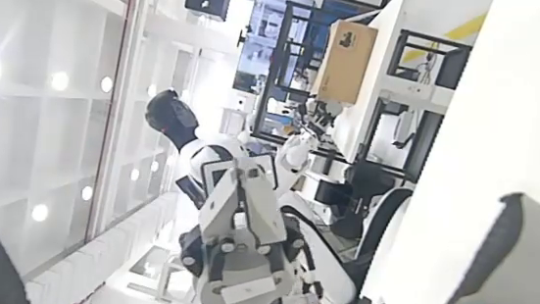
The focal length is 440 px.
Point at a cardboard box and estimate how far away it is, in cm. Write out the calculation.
Pixel: (340, 77)
Edge pixels: (333, 101), (356, 22)
Size in the image = sqrt((356 - 333)^2 + (101 - 22)^2) = 82 px
Physical size ≈ 32.8 cm
Distance = focal length * physical size / size in the image = 440 * 32.8 / 82 = 176.0 cm
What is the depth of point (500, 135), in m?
0.411
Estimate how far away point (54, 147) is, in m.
4.654
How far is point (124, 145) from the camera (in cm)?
560.8
